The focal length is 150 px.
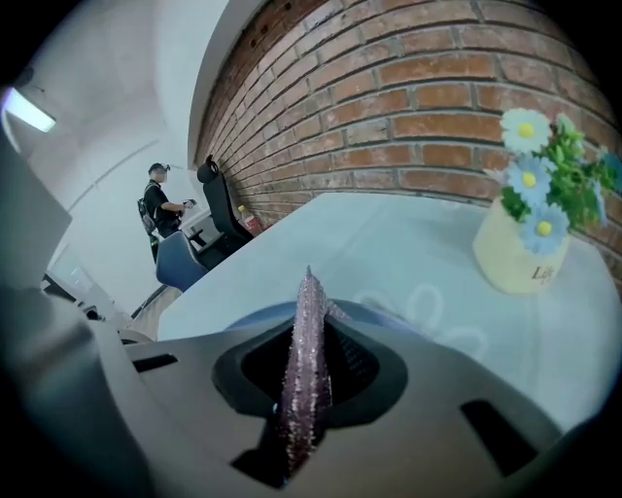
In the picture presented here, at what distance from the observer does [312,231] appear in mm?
303

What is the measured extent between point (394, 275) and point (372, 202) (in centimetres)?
22.1

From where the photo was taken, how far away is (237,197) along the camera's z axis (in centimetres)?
117.9

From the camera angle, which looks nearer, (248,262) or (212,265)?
(248,262)

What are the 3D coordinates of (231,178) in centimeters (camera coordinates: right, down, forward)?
(-64.4, -52.9, 102.1)

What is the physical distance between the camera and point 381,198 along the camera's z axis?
13.11 inches

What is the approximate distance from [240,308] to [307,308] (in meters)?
0.148

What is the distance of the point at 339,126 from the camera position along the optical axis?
1.039ft

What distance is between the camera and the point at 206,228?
160.9 centimetres

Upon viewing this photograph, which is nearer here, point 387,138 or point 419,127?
point 419,127

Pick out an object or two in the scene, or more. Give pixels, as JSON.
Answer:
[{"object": "person", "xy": [157, 202]}, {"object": "flower pot", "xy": [515, 254]}, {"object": "scrubber", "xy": [302, 379]}]

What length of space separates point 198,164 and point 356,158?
7.442ft

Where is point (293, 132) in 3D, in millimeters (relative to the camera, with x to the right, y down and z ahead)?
(-64, -372, 416)

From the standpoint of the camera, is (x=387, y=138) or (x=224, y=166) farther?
(x=224, y=166)

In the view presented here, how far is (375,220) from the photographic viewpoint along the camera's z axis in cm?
26.7

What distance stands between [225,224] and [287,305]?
117.5cm

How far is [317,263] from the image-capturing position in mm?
223

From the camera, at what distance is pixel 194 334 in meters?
0.171
